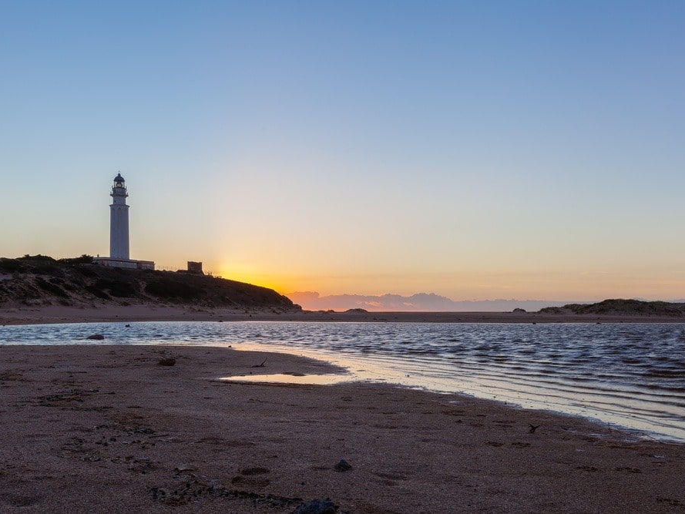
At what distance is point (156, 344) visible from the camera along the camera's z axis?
20.2 m

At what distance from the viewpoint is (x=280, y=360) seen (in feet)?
51.0

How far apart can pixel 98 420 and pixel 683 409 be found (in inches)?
321

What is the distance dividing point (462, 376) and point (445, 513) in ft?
29.0

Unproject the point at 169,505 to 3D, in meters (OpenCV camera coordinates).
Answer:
(-1.17, 1.67, 3.89)

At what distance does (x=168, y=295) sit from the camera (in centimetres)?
6042

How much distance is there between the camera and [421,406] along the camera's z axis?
8.42m

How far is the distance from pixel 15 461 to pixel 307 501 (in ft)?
8.21

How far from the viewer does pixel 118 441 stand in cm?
559

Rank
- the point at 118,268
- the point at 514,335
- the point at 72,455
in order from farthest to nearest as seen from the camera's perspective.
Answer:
the point at 118,268, the point at 514,335, the point at 72,455

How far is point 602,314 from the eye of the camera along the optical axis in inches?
2336

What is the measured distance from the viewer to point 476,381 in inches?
462

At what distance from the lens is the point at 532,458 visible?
551 cm

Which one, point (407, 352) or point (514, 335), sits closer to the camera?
point (407, 352)

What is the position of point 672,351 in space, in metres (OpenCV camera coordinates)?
(10.37, 2.96, 18.08)

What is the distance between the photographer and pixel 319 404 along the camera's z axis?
831 cm

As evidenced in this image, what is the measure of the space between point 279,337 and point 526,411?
20014 mm

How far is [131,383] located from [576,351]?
13717 mm

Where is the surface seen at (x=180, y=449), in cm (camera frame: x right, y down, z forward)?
(-151, 180, 539)

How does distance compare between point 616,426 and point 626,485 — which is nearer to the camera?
point 626,485

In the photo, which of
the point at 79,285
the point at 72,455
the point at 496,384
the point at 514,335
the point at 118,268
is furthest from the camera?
the point at 118,268

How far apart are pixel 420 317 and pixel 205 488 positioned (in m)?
53.8

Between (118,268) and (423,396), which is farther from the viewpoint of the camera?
(118,268)
